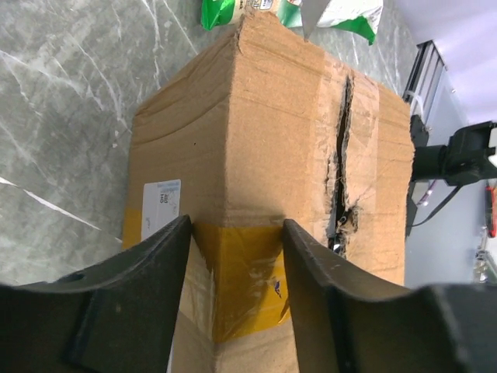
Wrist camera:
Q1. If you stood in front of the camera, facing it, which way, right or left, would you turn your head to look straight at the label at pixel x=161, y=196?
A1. Right.

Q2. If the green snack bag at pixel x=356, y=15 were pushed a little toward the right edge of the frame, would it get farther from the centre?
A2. Yes.

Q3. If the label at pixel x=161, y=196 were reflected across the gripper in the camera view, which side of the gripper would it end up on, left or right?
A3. Right.

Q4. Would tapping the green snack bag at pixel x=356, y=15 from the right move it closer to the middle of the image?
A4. Yes.

